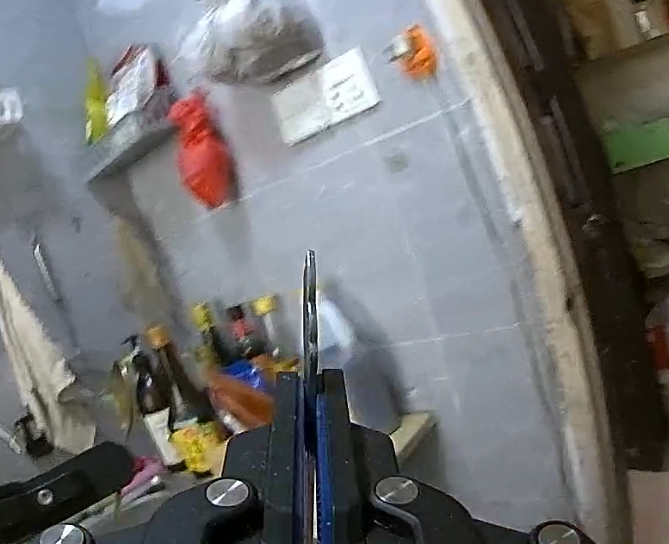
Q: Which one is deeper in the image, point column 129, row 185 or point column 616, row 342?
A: point column 616, row 342
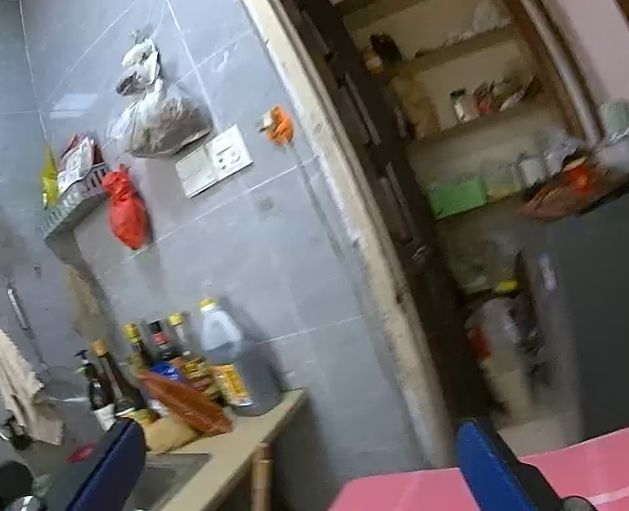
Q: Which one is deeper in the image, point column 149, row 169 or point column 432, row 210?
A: point column 432, row 210
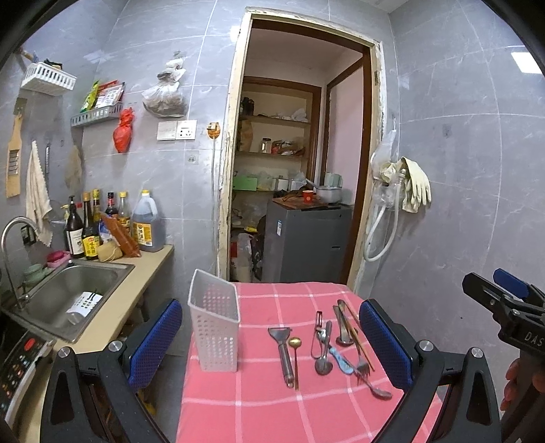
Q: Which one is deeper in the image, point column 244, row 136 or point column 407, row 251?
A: point column 244, row 136
